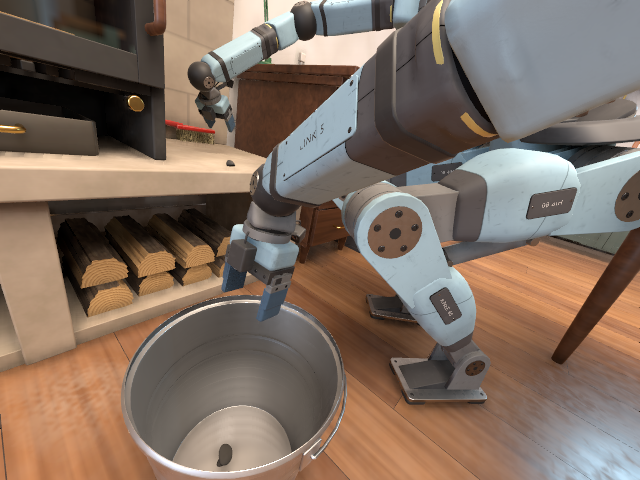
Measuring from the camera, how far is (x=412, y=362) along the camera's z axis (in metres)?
0.730

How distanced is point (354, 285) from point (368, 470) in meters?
0.661

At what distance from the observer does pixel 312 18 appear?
2.764 feet

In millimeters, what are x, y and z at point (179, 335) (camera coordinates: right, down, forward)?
(-223, 152, 416)

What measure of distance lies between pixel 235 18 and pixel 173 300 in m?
1.177

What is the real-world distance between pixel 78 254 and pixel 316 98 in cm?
86.1

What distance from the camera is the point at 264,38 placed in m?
0.806

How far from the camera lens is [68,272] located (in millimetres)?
750

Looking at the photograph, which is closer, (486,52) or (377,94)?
(486,52)

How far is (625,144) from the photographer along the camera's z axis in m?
2.445

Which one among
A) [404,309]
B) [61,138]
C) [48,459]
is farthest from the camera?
[404,309]

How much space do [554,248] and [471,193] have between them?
2756mm

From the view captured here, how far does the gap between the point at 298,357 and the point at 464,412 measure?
0.472 metres

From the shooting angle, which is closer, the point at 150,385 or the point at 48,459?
the point at 150,385

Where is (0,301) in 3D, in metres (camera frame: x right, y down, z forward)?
(-0.773, 0.149, 0.632)

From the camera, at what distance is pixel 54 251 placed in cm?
50.6

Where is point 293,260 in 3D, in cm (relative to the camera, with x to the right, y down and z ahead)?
(-3.8, 3.0, 37.8)

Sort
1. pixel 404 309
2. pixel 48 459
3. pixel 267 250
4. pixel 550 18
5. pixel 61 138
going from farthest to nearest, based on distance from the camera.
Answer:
pixel 404 309, pixel 61 138, pixel 48 459, pixel 267 250, pixel 550 18

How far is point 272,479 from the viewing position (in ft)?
0.949

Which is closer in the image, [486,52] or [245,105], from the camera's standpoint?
[486,52]

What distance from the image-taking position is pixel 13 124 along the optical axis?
0.460m

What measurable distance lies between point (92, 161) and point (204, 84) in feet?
1.319

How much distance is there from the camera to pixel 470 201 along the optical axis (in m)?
0.439
